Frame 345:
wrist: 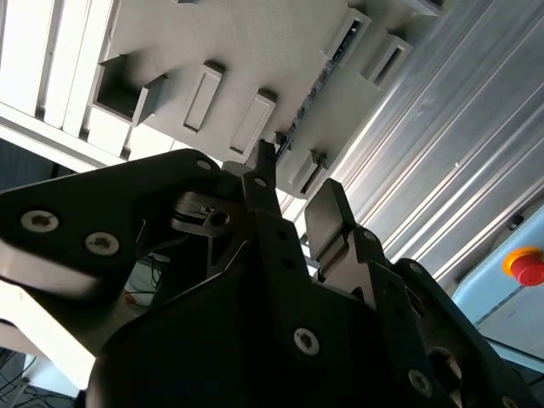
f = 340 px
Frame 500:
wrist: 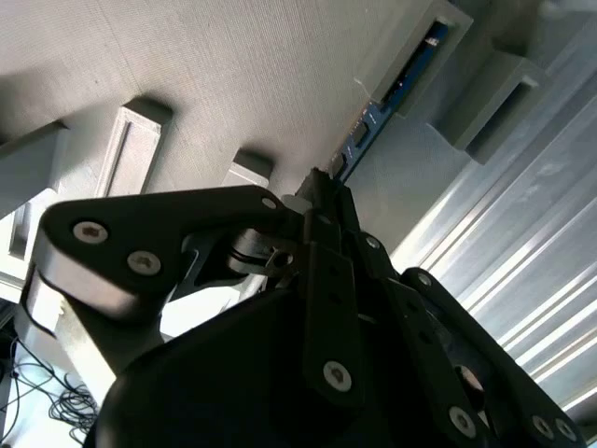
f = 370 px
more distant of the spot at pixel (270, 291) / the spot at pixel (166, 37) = spot at pixel (166, 37)
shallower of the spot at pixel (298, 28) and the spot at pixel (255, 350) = spot at pixel (255, 350)
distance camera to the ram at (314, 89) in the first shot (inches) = 11
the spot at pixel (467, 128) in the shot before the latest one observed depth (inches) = 11
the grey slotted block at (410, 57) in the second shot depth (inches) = 5
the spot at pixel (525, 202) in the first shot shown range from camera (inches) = 13
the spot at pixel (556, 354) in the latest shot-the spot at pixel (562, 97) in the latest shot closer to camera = spot at pixel (562, 97) in the latest shot
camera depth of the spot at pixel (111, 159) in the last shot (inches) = 6
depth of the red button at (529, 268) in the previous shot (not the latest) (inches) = 12
